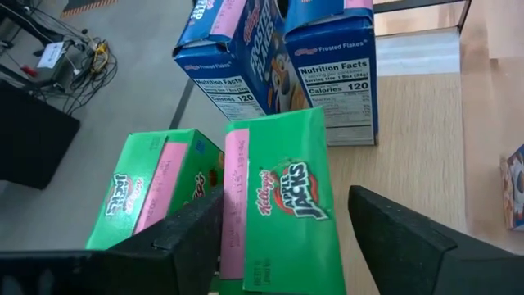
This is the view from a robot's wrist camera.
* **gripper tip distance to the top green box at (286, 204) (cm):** 1.9
